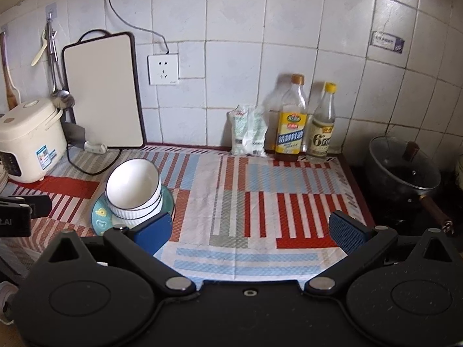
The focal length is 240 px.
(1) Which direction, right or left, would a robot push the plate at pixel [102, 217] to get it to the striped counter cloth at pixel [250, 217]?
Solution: Right.
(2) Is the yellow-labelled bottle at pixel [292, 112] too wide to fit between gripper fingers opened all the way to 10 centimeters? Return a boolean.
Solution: False
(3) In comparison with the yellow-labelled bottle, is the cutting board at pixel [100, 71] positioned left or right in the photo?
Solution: Left.
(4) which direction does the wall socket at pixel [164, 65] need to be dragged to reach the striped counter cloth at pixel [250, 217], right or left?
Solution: Right.
